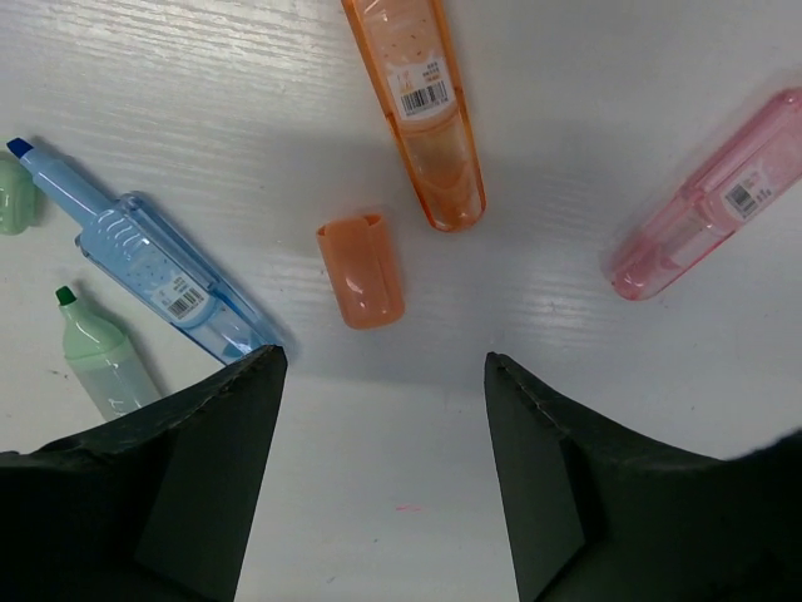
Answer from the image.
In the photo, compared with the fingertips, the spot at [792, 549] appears lower.
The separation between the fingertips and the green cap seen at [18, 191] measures 125 millimeters.
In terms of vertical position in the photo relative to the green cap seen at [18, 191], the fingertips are further down.
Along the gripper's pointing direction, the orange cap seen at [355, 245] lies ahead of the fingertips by 36 millimeters.
